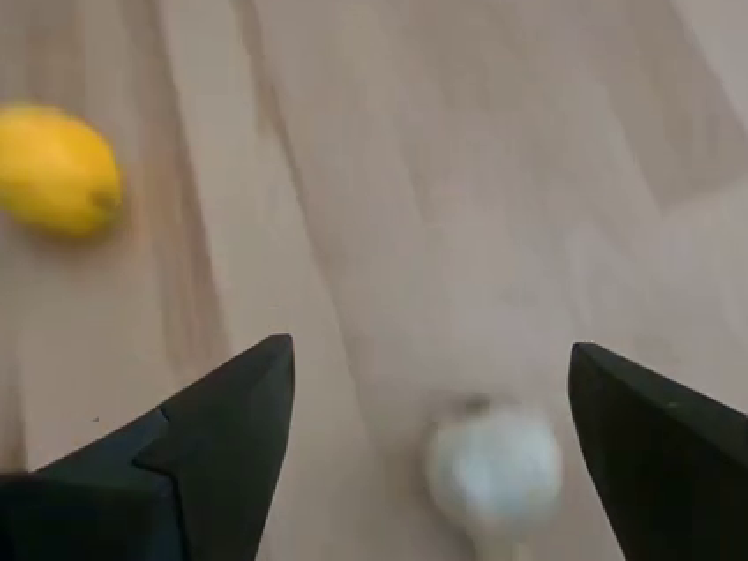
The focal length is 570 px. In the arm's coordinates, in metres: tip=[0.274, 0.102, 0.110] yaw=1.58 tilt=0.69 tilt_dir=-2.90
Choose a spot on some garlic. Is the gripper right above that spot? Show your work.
Garlic: at (496, 468)
Where the gripper would land: (473, 403)
Error right in the picture ≈ 0.009 m
Error up in the picture ≈ -0.022 m
Picture right, in the arm's axes = (cos(yaw), sin(yaw)) = (cos(1.58), sin(1.58)) = (-0.009, 1.000)
Picture up, in the arm's axes = (-sin(yaw), cos(yaw)) = (-1.000, -0.009)
Move = error right × picture right + error up × picture up = 0.009 × (-0.009, 1.000) + (-0.022) × (-1.000, -0.009) = (0.022, 0.009) m
Goal = tip + move = (0.274, 0.102) + (0.022, 0.009) = (0.296, 0.111) m
Distance to move = √(0.022² + 0.009²) = 0.024 m
Lined up (within 0.02 m)? 0.024 ≥ 0.02, so no
